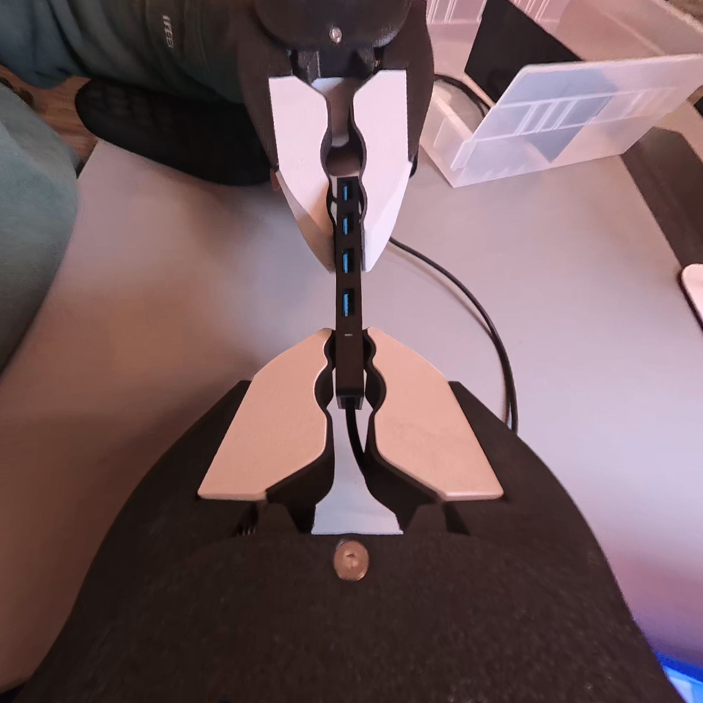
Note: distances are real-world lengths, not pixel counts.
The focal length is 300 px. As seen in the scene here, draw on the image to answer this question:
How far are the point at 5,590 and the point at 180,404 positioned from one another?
104 mm

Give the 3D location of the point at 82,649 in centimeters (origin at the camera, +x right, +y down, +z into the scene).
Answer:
(-3.9, 4.3, 4.3)

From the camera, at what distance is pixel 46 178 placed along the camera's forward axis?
0.200 metres

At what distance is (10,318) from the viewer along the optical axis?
170 mm

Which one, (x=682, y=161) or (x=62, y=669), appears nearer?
(x=62, y=669)

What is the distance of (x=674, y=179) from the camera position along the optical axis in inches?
14.56

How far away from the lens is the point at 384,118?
0.146 meters

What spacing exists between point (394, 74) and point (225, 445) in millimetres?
179

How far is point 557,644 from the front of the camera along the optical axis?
0.041 metres

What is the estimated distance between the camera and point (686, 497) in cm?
20.4

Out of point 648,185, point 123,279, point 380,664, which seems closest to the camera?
point 380,664

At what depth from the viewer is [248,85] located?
141 millimetres

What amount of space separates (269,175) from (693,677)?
0.406 metres

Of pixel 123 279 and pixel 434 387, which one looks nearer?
pixel 434 387

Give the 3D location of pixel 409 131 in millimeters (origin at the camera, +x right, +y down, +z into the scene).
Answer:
(28, -108, 147)

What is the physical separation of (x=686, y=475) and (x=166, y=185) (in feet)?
1.477

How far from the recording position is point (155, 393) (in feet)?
0.593

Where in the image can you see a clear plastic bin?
(554,121)
